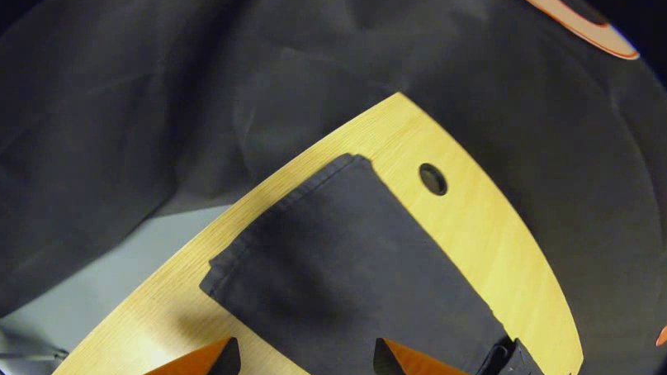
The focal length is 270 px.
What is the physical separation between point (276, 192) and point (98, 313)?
2.950 ft

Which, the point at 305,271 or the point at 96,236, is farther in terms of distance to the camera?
the point at 96,236

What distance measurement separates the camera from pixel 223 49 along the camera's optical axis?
0.453 metres

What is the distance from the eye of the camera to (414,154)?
38.7cm

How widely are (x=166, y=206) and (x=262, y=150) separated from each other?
415 mm

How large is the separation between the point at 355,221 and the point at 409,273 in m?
0.092

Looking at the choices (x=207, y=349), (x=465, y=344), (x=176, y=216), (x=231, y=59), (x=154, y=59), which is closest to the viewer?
(x=207, y=349)

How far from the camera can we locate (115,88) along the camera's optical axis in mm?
317

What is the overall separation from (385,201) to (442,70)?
38.5 centimetres

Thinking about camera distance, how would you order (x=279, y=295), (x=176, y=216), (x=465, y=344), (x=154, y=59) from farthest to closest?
(x=176, y=216), (x=154, y=59), (x=465, y=344), (x=279, y=295)

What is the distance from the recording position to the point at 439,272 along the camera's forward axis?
0.293 m

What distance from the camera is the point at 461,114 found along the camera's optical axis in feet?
1.637

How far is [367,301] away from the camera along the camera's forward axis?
24.0cm

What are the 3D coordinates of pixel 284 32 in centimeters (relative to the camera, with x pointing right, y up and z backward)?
(-9.5, 40.2, -49.3)

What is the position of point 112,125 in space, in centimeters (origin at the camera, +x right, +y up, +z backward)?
(-41.0, 16.2, -36.4)

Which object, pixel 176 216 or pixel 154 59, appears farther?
pixel 176 216

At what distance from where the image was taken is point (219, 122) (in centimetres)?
64.8

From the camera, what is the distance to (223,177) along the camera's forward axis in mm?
813

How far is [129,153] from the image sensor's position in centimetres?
45.4

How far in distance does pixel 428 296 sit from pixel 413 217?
0.110m

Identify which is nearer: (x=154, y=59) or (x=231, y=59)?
(x=154, y=59)

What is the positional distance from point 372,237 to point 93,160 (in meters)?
0.557

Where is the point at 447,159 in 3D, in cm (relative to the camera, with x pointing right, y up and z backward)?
(19.5, 5.9, -42.2)
